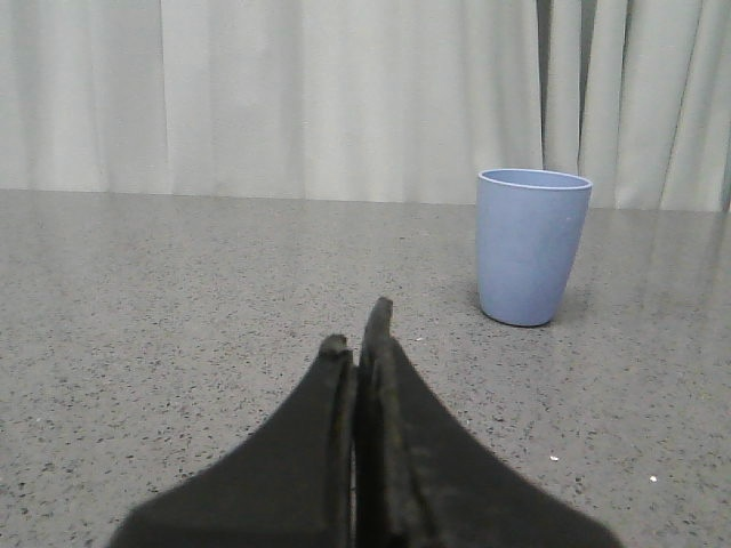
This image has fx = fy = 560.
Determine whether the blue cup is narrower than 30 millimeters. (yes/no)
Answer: No
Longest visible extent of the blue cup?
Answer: 121 millimeters
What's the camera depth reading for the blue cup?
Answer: 372 millimeters
